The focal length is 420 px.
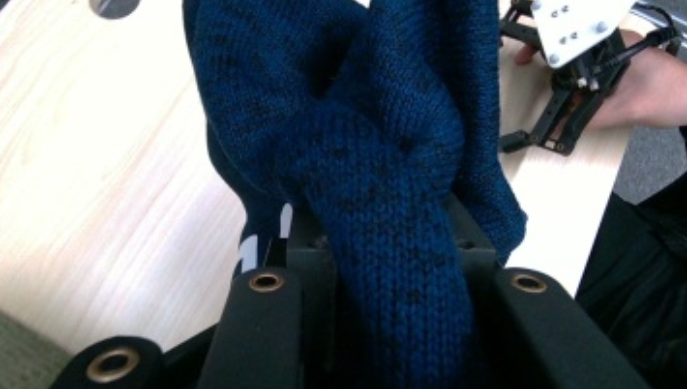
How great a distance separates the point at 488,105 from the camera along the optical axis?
0.343 feet

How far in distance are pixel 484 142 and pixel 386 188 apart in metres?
0.044

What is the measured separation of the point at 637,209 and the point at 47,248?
2.161 feet

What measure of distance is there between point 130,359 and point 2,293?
1.245 feet

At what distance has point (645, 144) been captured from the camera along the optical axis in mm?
1202

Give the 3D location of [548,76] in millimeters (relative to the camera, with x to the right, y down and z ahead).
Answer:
(207, -120, 426)

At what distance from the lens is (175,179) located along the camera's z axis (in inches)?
14.64

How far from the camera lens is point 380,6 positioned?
0.094 metres

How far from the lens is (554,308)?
69 mm

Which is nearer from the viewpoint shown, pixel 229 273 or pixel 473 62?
pixel 473 62

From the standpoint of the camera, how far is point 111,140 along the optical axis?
37.5cm

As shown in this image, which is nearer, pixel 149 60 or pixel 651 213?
pixel 149 60

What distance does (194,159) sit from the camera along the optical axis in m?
0.377

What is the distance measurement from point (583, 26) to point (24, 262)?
1.544ft

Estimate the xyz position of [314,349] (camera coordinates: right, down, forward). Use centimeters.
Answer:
(-0.6, 3.0, 8.2)

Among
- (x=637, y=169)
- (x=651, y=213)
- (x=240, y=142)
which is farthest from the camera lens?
(x=637, y=169)

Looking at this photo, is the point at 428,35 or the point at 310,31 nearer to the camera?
the point at 428,35

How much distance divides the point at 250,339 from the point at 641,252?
568 millimetres

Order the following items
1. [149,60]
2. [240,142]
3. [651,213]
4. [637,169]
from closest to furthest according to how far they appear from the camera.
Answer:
[240,142] < [149,60] < [651,213] < [637,169]

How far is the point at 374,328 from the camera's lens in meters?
0.073

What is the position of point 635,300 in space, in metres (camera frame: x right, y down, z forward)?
(0.325, 0.118, 0.472)

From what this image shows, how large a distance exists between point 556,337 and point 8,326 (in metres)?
0.398

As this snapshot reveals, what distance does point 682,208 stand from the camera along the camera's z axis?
0.558m
